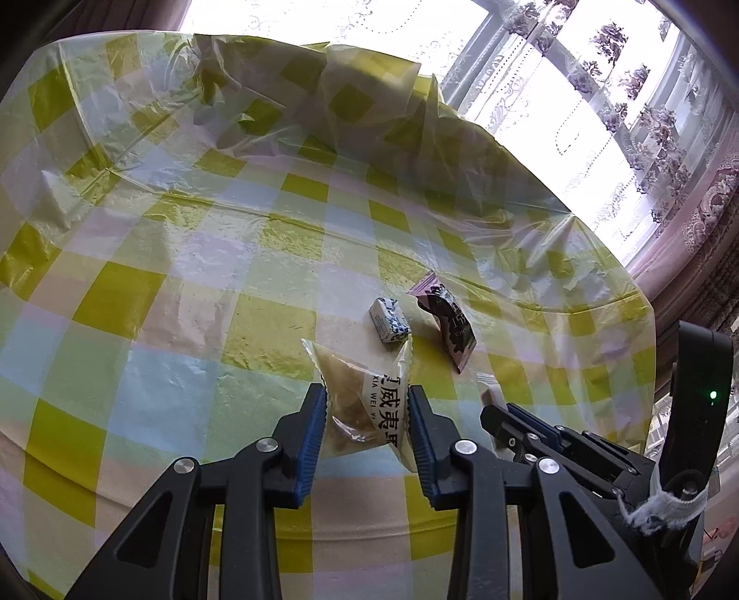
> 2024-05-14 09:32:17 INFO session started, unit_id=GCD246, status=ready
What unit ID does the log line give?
GCD246
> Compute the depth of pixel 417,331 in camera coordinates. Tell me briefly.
23.3 cm from the camera.
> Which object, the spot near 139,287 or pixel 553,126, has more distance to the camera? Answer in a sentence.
That would be pixel 553,126.
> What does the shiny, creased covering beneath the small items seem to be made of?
Thin plastic
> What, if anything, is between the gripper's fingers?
A small, partly clear packet with dark Chinese characters on it is between the fingers.
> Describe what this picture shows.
A black two-fingered gripper is at a small wrapped packet above a surface with a yellow, white and pale blue checked cover, with a few other small wrapped items, another black robotic device at the right, and a bright curtained window behind.
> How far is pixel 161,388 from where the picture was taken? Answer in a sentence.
It's about 12.1 cm away.
